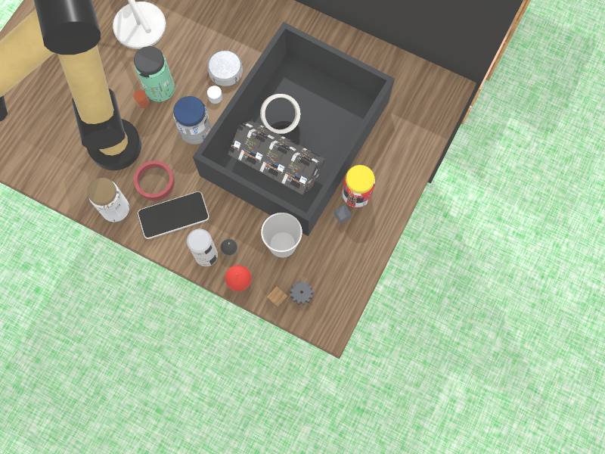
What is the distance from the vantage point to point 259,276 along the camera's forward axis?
1654 mm

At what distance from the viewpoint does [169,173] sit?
170.0 centimetres

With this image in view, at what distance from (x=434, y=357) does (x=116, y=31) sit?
1.373m

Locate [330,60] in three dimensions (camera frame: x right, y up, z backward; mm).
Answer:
(68, 398, -1726)

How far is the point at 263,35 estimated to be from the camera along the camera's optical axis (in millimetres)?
1835

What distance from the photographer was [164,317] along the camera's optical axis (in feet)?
7.708

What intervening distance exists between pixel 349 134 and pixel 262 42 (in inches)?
13.13

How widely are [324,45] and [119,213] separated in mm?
618

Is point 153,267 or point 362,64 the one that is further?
point 153,267

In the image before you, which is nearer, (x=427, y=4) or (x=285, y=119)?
(x=427, y=4)

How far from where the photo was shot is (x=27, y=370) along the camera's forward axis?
2299 mm

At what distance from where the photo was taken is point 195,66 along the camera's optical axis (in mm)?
1809

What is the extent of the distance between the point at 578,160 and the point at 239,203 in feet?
4.563

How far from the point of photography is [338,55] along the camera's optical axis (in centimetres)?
168.5

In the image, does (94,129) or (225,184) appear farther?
(225,184)

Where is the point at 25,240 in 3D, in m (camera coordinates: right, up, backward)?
(-0.934, -0.045, -2.423)

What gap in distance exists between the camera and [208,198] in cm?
170.8
